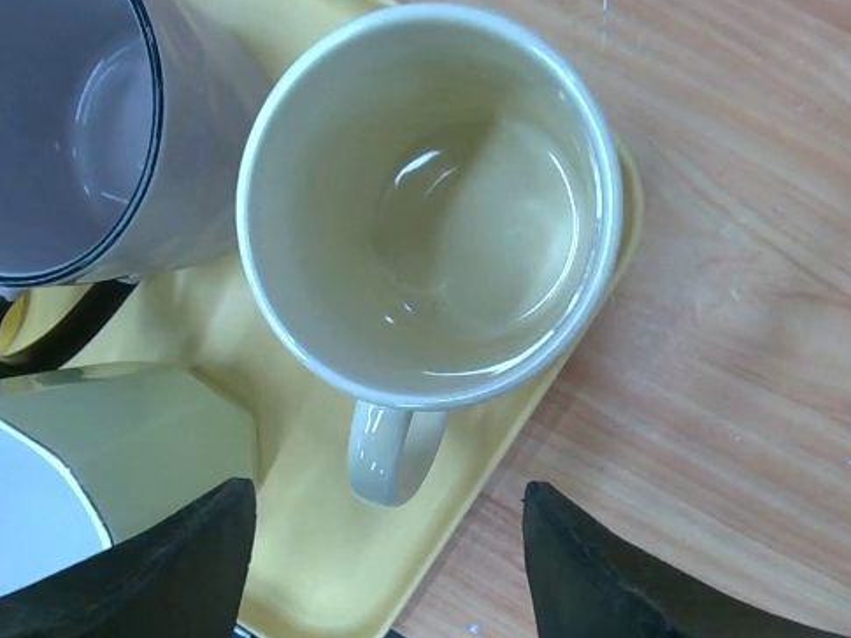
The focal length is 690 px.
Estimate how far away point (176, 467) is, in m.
0.190
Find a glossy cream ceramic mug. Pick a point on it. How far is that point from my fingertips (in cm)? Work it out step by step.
Where the fingertips would meet: at (386, 499), depth: about 14.9 cm
Glossy cream ceramic mug: at (430, 186), depth: about 22.7 cm
Forward = object depth - fingertip depth = 22.7 - 14.9 = 7.8 cm
Right of the fingertips: about 1.1 cm
Down from the fingertips: about -9.4 cm
Straight-line distance = sqrt(forward^2 + right^2 + down^2) = sqrt(7.8^2 + 1.1^2 + (-9.4)^2) = 12.3 cm
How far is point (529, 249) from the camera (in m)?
0.226
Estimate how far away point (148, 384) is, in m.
0.209
